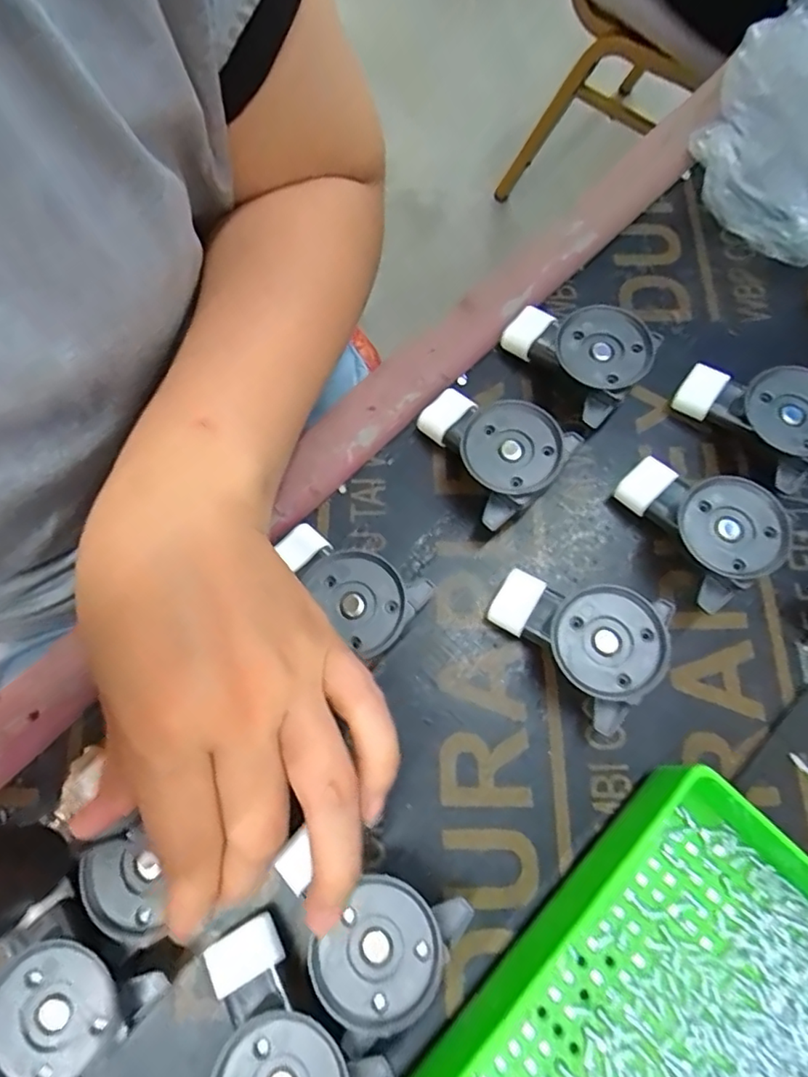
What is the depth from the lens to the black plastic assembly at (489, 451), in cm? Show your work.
Edges: (446, 389), (537, 497)
True size parallel to the image plane ≈ 6.3 cm
Size in pixels = √((537 − 446)² + (497 − 389)²) = 141 px
Focal length ≈ 580 px
Distance from the camera = focal length × true size ÷ size in pixels = 580 × 6.3 ÷ 141 = 25.9 cm
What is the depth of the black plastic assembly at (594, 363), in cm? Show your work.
Edges: (524, 308), (623, 398)
True size parallel to the image plane ≈ 6.2 cm
Size in pixels = √((623 − 524)² + (398 − 308)²) = 134 px
Distance from the camera = focal length × true size ÷ size in pixels = 580 × 6.2 ÷ 134 = 26.8 cm
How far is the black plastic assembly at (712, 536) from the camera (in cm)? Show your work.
Edges: (647, 457), (749, 586)
True size parallel to the image plane ≈ 7.1 cm
Size in pixels = √((749 − 647)² + (586 − 457)²) = 164 px
Distance from the camera = focal length × true size ÷ size in pixels = 580 × 7.1 ÷ 164 = 25.1 cm
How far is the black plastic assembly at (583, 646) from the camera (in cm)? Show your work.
Edges: (512, 569), (642, 699)
True size parallel to the image plane ≈ 7.4 cm
Size in pixels = √((642 − 512)² + (699 − 569)²) = 184 px
Distance from the camera = focal length × true size ÷ size in pixels = 580 × 7.4 ÷ 184 = 23.3 cm
